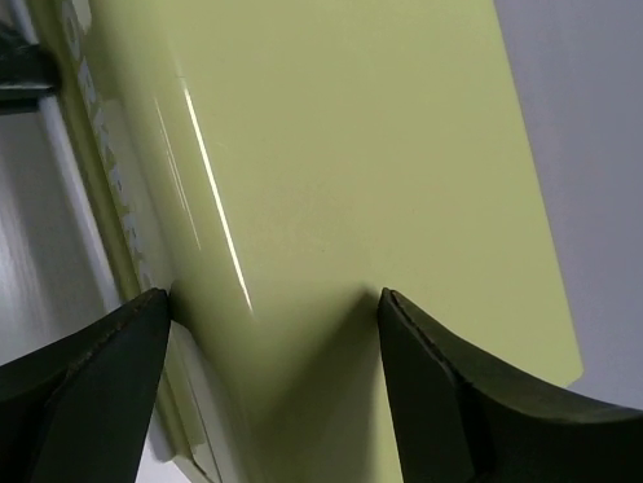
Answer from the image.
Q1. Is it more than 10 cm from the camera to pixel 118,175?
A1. yes

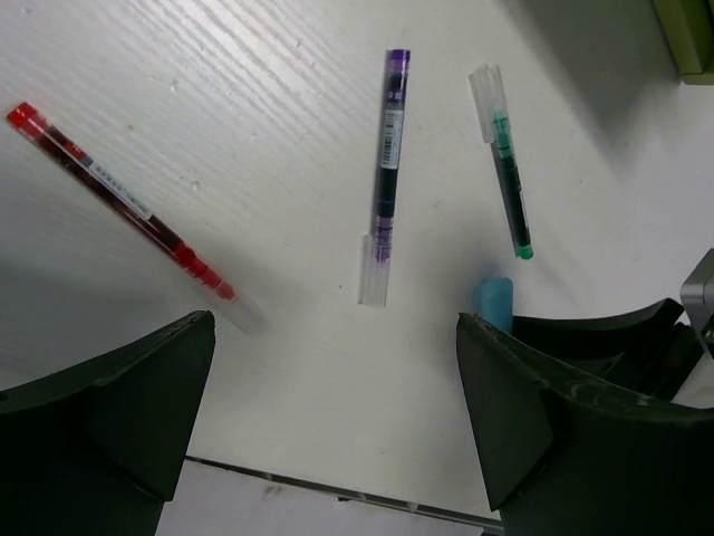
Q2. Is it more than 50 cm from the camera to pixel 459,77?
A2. no

